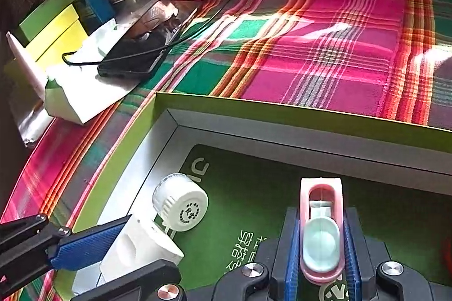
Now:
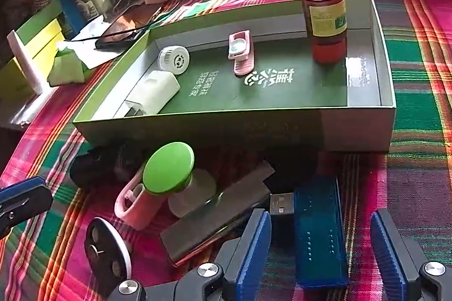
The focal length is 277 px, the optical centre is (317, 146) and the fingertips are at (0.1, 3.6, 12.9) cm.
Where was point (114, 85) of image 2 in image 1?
[111, 192]
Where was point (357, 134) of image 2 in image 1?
out of view
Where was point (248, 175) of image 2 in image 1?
out of view
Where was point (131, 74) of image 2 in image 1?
[131, 175]
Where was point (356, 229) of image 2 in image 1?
out of view
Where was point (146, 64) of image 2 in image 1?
[153, 155]
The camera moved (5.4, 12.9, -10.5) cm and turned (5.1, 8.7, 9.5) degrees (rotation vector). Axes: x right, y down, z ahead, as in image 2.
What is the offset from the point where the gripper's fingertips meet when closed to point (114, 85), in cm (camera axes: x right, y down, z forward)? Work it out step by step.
Match in image 1: (111, 192)
Lens distortion: too large to triangulate
Depth ≈ 20.8 cm
Right of the camera ≈ -19.4 cm
Down from the camera ≈ -5.9 cm
Offset = (right, down, depth) − fingertips = (-19.4, -5.9, 20.8) − (0.1, 3.6, 12.9) = (-19.5, -9.5, 7.9) cm
Would the fingertips close on that exact spot? no
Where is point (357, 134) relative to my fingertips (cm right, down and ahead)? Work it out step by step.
Match in image 1: out of view, so can't triangulate
Depth ≈ 14.7 cm
Right of the camera = (x − centre x) × depth / focal length = (357 − 317) × 14.7 / 277 = 2.1 cm
Down from the camera = (y − centre y) × depth / focal length = (134 − 146) × 14.7 / 277 = -0.6 cm
Offset = (right, down, depth) − fingertips = (2.1, -0.6, 14.7) − (0.1, 3.6, 12.9) = (2.0, -4.2, 1.8) cm
Would the fingertips close on that exact spot? no
